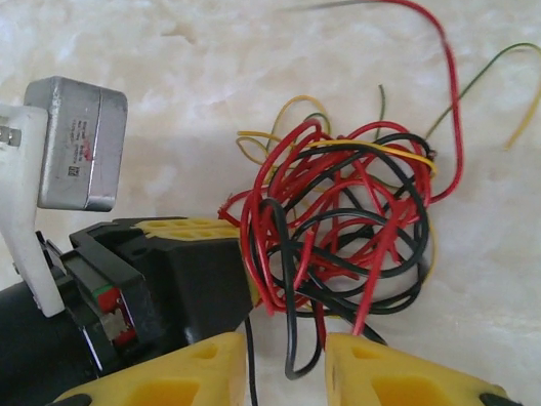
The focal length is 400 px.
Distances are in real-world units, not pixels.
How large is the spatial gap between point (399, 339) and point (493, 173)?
105 mm

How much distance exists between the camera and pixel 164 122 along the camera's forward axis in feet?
0.911

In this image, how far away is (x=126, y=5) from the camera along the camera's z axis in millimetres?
299

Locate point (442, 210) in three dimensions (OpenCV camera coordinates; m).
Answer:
(0.096, 0.004, 0.222)

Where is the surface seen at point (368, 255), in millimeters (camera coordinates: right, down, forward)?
(53, 29, 217)

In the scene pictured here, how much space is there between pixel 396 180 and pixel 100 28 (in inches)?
9.59

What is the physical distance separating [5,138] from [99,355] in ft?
0.236

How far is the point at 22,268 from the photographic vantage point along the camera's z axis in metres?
0.132

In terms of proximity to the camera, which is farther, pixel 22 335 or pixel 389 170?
pixel 389 170

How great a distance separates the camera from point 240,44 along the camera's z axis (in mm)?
269

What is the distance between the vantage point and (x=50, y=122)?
0.125 m

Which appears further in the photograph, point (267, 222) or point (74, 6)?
point (74, 6)

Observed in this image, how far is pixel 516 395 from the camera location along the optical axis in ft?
0.658

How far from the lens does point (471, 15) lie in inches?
9.05

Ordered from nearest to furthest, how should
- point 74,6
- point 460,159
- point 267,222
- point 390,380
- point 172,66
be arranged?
point 390,380, point 267,222, point 460,159, point 172,66, point 74,6

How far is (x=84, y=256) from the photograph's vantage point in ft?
0.512

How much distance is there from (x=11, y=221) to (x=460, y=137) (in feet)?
0.707

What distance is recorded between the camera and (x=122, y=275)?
138mm

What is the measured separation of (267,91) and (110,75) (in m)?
0.123

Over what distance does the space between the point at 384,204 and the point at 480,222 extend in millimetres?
52

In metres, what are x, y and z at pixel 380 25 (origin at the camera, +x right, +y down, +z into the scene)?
(0.068, -0.110, 0.244)

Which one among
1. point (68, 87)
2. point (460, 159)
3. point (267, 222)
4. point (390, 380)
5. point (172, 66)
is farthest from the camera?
point (172, 66)

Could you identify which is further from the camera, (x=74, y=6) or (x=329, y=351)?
(x=74, y=6)
